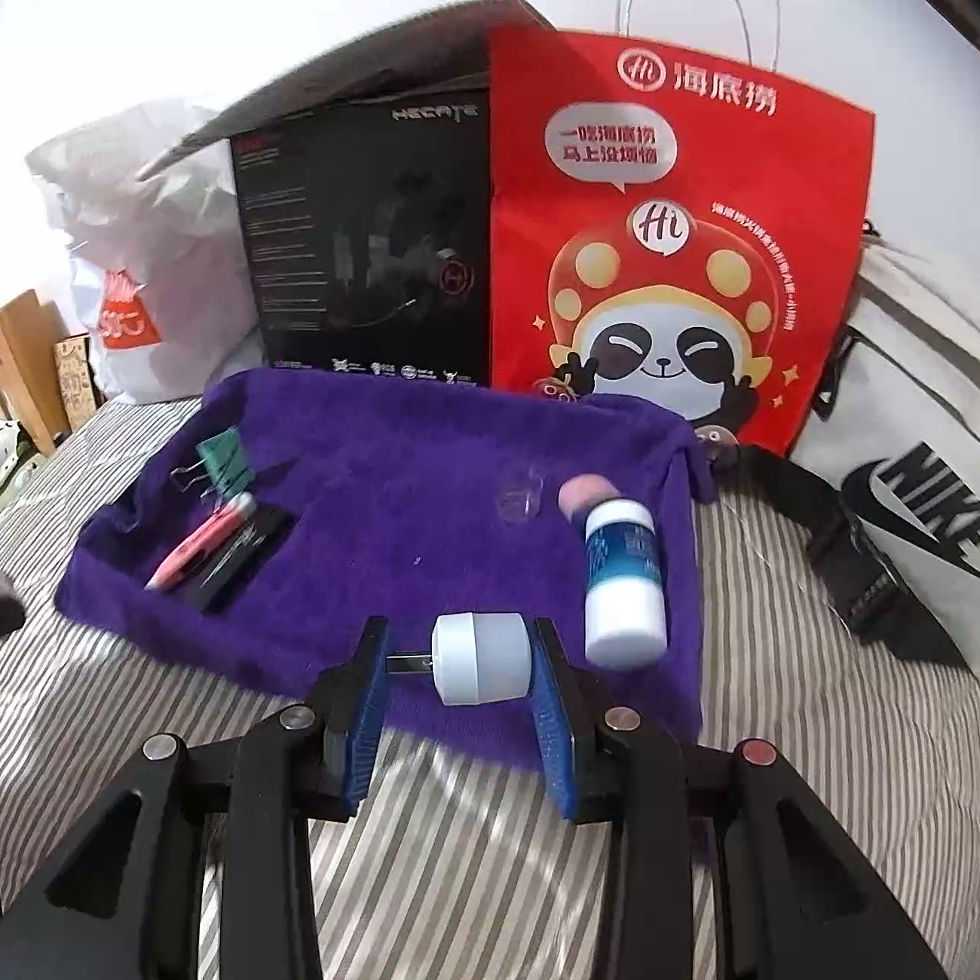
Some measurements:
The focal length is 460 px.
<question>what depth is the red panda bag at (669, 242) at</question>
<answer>By my estimate, the red panda bag at (669, 242) is 0.21 m from the camera.</answer>
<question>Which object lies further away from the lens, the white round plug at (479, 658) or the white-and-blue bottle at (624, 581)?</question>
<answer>Of the white round plug at (479, 658) and the white-and-blue bottle at (624, 581), the more remote from the camera is the white-and-blue bottle.</answer>
